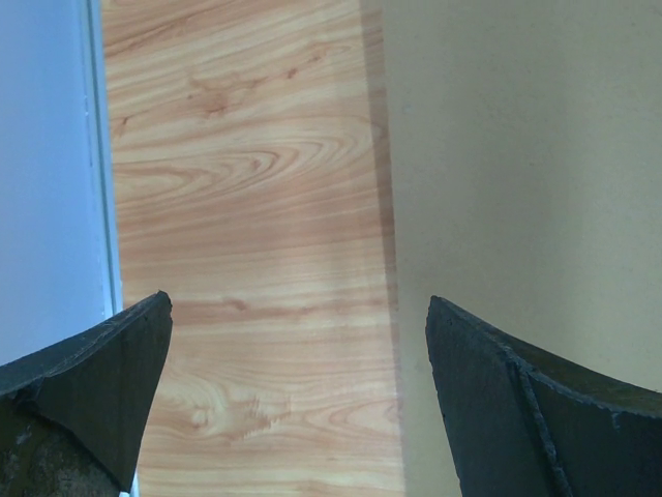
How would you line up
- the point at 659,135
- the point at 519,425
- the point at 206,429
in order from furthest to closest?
the point at 206,429 → the point at 659,135 → the point at 519,425

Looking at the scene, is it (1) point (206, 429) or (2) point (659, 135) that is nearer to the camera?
(2) point (659, 135)

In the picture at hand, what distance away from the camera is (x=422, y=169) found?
0.304m

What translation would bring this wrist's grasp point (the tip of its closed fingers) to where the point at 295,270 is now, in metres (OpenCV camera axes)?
(-0.017, -0.001, 0.202)

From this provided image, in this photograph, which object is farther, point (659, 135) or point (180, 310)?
point (180, 310)

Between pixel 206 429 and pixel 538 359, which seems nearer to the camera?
pixel 538 359

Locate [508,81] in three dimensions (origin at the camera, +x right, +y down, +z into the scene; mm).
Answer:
(110, -104, 286)

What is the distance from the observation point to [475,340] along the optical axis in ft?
0.362

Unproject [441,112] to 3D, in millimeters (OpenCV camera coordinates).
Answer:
(71, -89, 297)

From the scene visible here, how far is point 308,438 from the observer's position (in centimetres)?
34.3

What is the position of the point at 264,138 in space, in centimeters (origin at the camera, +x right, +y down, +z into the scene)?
(-5.5, -8.9, 36.1)

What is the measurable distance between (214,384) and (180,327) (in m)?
0.056

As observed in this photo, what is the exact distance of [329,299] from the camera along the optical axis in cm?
34.4

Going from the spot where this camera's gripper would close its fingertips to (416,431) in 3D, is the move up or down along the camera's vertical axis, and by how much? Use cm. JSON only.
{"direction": "down", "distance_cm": 11.2}

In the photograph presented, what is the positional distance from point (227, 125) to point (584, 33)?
256 millimetres

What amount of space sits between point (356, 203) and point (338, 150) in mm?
44

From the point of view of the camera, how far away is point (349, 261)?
0.342m

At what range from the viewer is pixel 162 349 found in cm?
13.7

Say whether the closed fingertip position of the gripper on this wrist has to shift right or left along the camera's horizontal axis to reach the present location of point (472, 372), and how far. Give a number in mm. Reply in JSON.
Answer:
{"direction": "right", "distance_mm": 46}

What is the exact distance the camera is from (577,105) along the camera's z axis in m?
0.278

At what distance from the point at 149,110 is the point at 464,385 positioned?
37.0 centimetres

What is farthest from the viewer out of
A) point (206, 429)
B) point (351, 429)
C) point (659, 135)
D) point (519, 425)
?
point (206, 429)

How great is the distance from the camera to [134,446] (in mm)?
113

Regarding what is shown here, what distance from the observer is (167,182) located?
381mm

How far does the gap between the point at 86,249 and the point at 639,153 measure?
0.434 metres

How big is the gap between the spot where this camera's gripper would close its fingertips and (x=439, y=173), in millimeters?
187

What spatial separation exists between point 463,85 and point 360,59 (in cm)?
9.1
